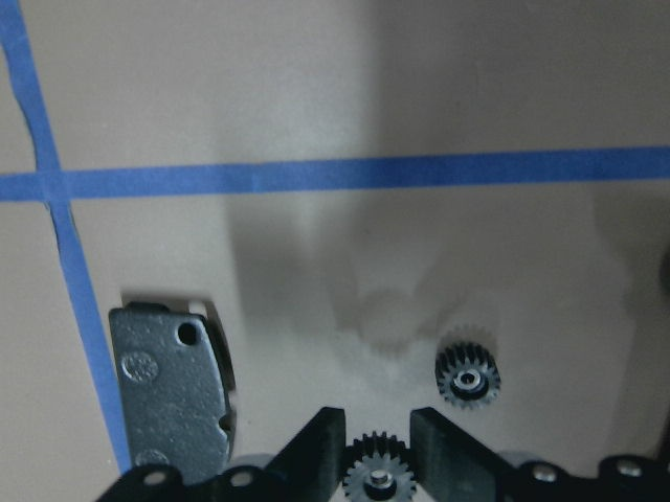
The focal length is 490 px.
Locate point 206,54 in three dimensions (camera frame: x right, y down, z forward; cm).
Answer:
(-3.9, -5.9, 14.5)

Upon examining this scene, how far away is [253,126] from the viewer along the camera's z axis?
0.496 ft

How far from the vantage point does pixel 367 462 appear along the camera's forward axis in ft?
0.449

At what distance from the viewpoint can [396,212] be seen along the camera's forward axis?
157 millimetres

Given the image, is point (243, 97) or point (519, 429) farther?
point (519, 429)

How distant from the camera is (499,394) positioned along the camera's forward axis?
0.585 ft

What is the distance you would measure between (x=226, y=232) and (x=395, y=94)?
2.80 inches

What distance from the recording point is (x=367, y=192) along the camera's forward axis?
156 millimetres

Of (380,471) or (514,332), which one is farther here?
(514,332)

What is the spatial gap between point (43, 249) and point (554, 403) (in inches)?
7.60

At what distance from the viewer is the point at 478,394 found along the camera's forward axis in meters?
0.170

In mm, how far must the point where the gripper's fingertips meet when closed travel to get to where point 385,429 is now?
31

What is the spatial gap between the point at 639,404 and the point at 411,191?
11.5 cm

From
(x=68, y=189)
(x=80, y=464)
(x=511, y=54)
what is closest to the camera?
(x=511, y=54)

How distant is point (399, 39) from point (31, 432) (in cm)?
21.3

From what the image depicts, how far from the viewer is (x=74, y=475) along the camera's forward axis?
212 millimetres

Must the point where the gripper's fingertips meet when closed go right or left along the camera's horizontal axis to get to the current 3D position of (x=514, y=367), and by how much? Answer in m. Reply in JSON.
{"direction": "right", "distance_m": 0.051}

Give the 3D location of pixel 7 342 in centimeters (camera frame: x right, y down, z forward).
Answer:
(-12.9, 3.5, 19.0)

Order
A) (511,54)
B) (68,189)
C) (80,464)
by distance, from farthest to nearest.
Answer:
1. (80,464)
2. (68,189)
3. (511,54)

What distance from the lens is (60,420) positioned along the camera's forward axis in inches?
7.94

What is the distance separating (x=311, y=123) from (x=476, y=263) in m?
0.070

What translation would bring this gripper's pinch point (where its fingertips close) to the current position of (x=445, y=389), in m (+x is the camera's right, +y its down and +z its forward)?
(0.025, -0.010, 0.009)

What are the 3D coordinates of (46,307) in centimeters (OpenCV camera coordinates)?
(-10.9, 2.1, 18.2)

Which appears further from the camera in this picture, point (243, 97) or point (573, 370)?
point (573, 370)

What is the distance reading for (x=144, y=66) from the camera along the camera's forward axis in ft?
0.484

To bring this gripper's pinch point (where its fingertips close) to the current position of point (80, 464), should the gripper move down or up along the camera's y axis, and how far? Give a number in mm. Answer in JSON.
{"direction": "down", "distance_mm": 35}

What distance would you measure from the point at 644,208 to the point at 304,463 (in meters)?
0.126
